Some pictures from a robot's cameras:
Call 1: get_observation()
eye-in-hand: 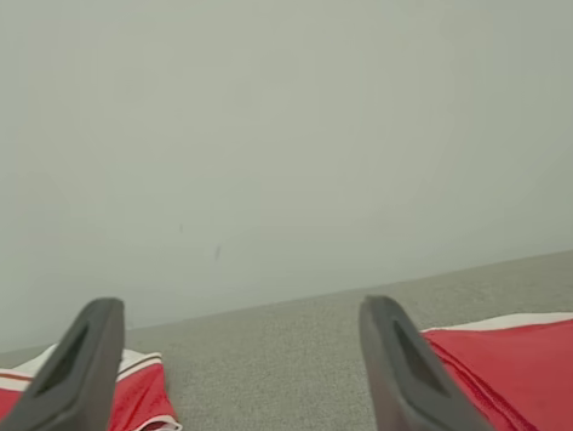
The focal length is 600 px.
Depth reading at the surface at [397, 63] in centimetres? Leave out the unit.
59.0
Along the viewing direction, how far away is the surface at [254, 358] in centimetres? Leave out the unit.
40.6
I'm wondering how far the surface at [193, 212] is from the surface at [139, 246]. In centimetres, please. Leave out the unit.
7.1
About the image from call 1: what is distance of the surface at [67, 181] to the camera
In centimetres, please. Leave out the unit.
61.1
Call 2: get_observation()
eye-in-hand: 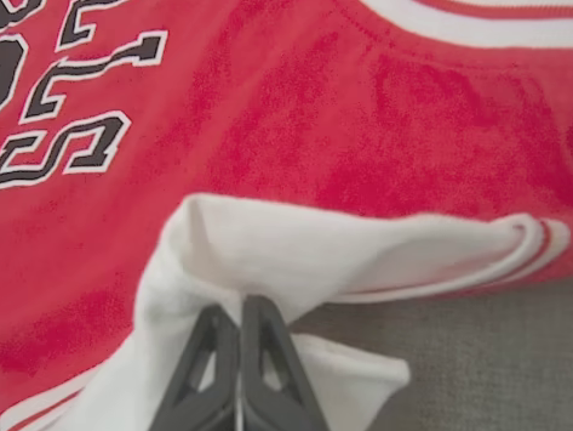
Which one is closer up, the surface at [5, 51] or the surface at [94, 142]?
surface at [94, 142]
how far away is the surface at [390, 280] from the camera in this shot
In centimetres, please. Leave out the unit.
11.5
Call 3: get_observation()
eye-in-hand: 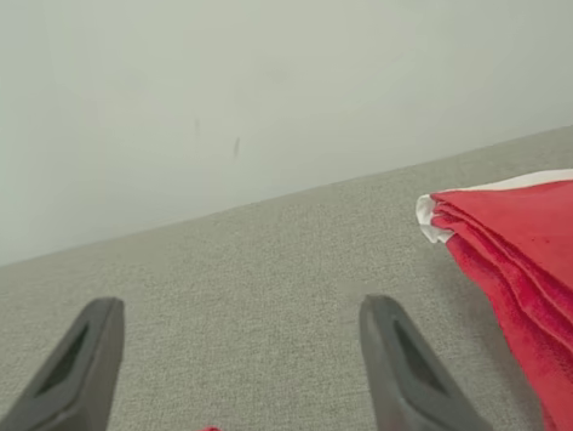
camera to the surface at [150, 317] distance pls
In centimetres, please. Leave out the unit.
35.1
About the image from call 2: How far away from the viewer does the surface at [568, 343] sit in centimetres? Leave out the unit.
12.2
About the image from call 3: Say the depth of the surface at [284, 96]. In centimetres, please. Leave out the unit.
60.7
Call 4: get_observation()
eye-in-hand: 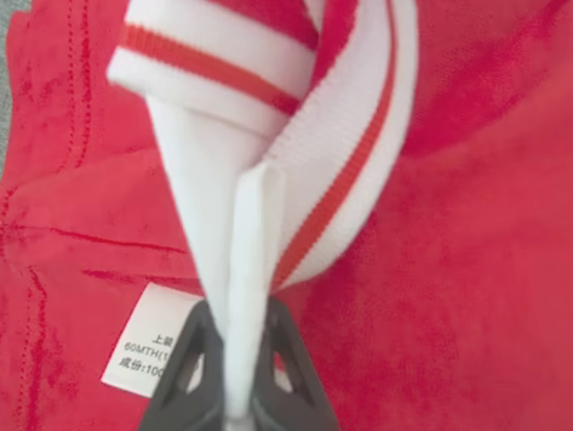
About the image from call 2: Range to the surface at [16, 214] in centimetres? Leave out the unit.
20.8
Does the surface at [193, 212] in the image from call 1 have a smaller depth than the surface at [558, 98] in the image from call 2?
No.
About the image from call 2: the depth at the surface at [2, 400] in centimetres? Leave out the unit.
18.3
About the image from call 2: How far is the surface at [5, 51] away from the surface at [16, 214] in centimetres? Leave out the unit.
8.4
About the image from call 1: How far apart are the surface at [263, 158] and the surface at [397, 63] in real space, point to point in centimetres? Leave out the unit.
15.9
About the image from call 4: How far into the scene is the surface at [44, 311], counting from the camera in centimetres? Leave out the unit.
18.5
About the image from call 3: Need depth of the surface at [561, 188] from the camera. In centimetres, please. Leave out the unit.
28.0
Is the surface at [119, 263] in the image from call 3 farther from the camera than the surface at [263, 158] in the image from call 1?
No.
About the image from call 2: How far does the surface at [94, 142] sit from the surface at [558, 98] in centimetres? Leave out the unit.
14.2
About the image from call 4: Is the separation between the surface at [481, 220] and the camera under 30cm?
Yes.
